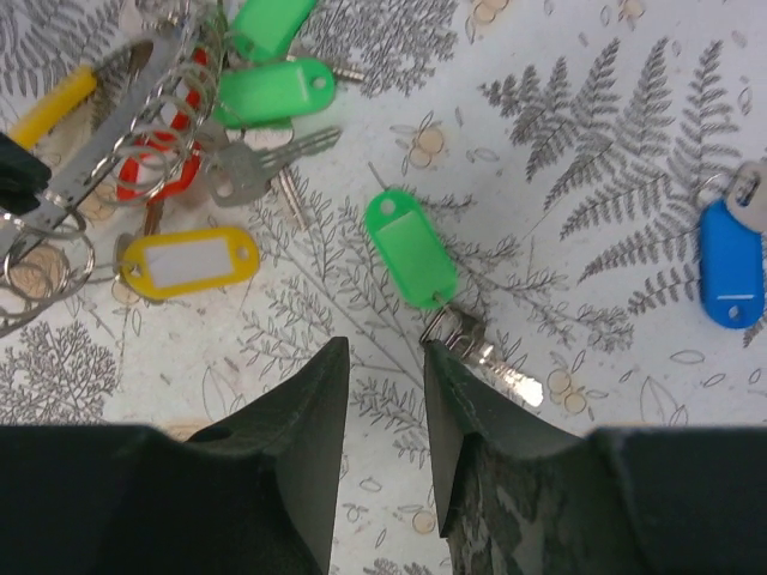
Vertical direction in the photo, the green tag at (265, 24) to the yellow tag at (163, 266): down.
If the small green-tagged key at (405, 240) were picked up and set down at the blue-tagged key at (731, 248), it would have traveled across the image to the right.
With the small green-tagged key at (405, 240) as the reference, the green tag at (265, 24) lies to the left in the picture.
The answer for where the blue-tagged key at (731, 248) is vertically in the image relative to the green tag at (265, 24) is down.
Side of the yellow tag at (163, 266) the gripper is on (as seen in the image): right
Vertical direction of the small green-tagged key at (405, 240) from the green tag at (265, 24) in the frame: down
